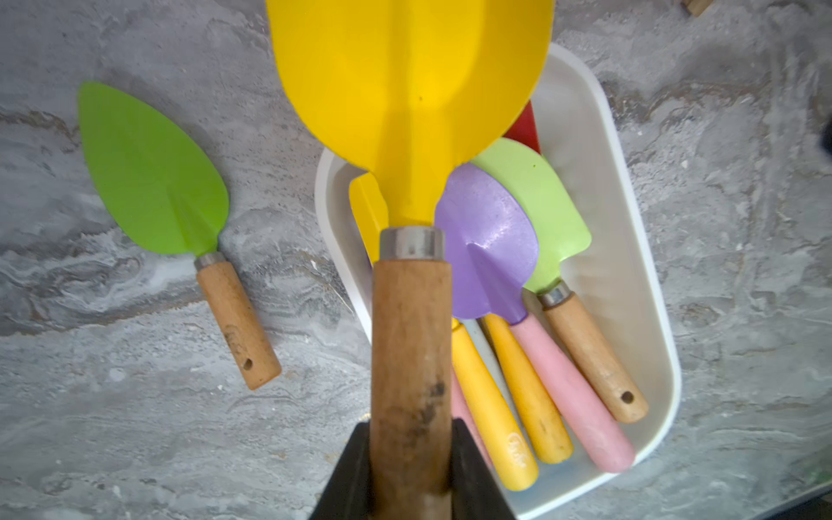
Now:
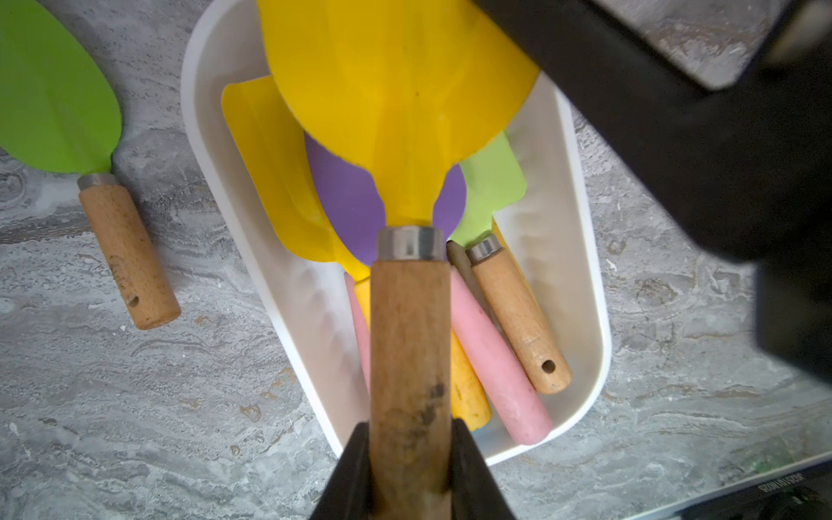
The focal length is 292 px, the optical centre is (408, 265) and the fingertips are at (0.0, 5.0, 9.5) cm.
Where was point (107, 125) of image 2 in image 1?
[216, 209]
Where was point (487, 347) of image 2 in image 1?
[570, 384]
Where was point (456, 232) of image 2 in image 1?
[529, 282]
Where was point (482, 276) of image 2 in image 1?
[557, 319]
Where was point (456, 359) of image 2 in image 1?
[538, 395]
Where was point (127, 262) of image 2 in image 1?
[241, 329]
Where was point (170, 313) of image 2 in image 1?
[276, 372]
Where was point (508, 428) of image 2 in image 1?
[593, 457]
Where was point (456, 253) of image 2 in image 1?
[527, 297]
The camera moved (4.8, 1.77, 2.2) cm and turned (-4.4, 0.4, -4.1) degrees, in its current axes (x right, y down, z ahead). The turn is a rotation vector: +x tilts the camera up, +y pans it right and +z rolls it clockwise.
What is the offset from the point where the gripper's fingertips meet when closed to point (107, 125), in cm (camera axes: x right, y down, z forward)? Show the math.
In image 1: (216, 209)
Lens distortion: small
With the camera's turn undone = (216, 209) rotated by (4.4, -0.4, 4.1) degrees = (215, 171)
Disparity in x = 215 - 107 = 108 px
Pixels from centre = 215 - 408 = -193 px
Depth = (focal length * move right - pixels from centre * move ahead) / disparity = (292 * 4.8 - (-193) * 2.2) / 108 = (1401.6 - (-424.6)) / 108 = 1826.2 / 108 = 16.9 cm
Right of the camera: about -17.5 cm
Down from the camera: about -7.7 cm
Offset = (right, down, depth) - fingertips = (-17.5, -7.7, 16.9) - (0.0, 5.0, 9.5) = (-17.5, -12.7, 7.4) cm
Would closing now pinch that exact spot? no
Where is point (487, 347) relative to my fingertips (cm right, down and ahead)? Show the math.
In image 1: (570, 384)
Lens distortion: small
With the camera's turn undone = (570, 384) rotated by (4.4, -0.4, 4.1) degrees = (555, 369)
Disparity in x = 555 - 487 = 68 px
Pixels from centre = 555 - 408 = 147 px
Depth = (focal length * move right - pixels from centre * move ahead) / disparity = (292 * 4.8 - 147 * 2.2) / 68 = (1401.6 - 323.4) / 68 = 1078.2 / 68 = 15.9 cm
Right of the camera: about 4.3 cm
Down from the camera: about 4.2 cm
Offset = (right, down, depth) - fingertips = (4.3, 4.2, 15.9) - (0.0, 5.0, 9.5) = (4.3, -0.8, 6.4) cm
Would closing now pinch that exact spot? no
